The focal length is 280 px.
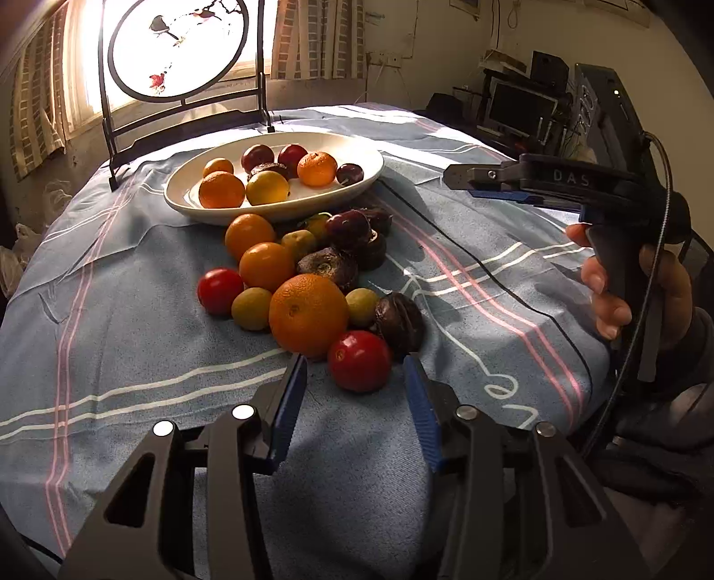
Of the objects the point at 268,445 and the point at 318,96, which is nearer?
the point at 268,445

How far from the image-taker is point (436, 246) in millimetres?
223

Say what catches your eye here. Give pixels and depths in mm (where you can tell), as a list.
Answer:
- red tomato (359, 360): 120 mm
- white oval plate (366, 179)
- framed round bird screen (179, 49)

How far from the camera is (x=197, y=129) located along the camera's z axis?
1.406ft

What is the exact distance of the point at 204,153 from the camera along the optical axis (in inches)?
12.11

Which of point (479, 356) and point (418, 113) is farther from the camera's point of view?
point (418, 113)

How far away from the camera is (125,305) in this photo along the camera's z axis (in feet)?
0.530

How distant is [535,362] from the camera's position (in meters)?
0.132

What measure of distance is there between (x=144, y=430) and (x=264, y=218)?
0.174 meters

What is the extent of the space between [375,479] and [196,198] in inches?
12.23

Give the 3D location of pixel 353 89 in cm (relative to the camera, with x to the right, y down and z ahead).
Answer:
(-0.2, -99.8, 107.3)

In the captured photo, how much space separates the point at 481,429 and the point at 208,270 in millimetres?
201

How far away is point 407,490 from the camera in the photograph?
3.15 inches

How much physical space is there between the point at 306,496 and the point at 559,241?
347mm

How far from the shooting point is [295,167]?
0.285m

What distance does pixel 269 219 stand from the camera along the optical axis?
0.210 m

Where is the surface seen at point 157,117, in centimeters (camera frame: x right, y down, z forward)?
(-39.5, -35.3, 35.6)

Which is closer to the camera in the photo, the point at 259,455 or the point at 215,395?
the point at 259,455
